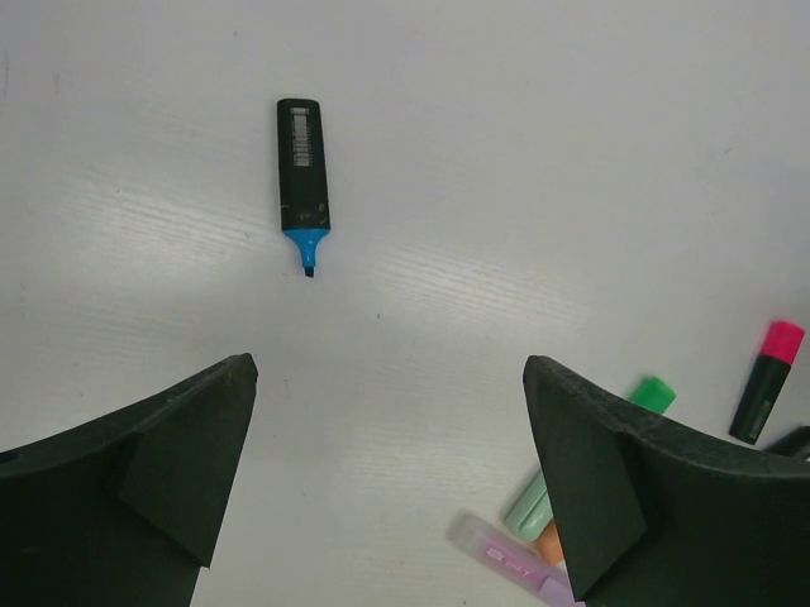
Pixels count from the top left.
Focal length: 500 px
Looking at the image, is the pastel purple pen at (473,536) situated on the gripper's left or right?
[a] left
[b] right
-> b
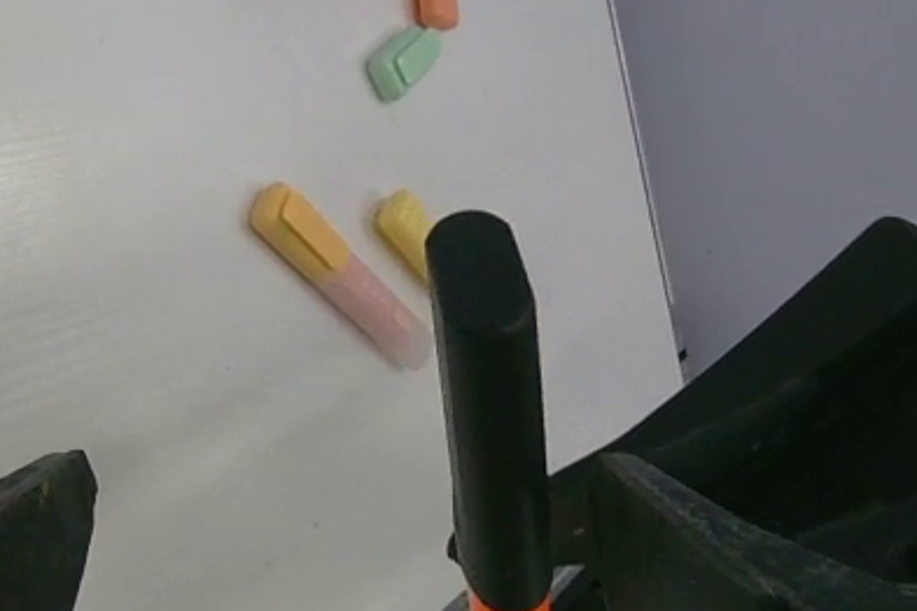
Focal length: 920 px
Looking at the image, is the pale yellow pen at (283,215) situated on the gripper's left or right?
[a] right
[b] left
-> b
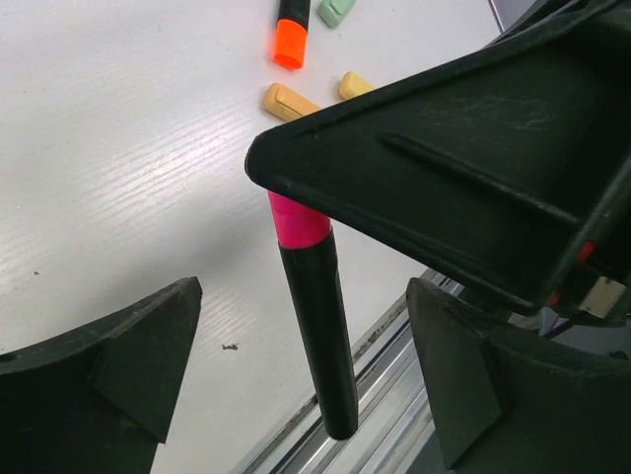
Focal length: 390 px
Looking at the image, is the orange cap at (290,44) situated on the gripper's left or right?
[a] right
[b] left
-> b
